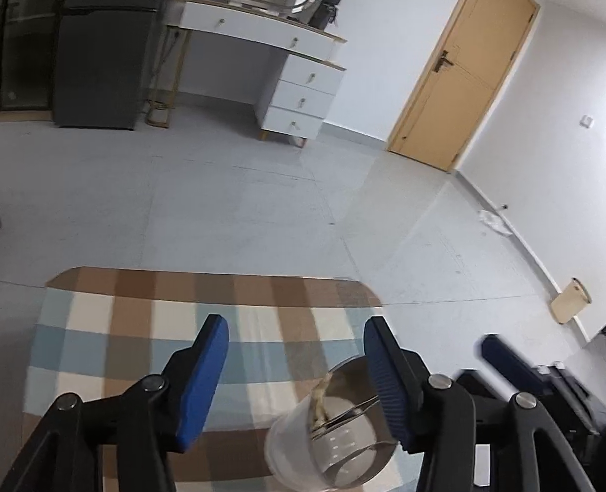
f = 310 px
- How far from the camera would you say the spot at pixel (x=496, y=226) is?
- That's 218.2 centimeters.
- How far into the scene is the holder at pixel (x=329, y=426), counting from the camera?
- Around 22.1 centimeters.
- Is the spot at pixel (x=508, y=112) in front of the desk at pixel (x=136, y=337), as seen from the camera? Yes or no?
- No
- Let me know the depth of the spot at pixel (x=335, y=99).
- Around 203.4 centimeters.
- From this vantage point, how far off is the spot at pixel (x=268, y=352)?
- Estimated at 40.9 centimeters.
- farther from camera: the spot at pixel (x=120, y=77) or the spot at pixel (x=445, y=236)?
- The spot at pixel (x=445, y=236).
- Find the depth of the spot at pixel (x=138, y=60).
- Around 106.4 centimeters.
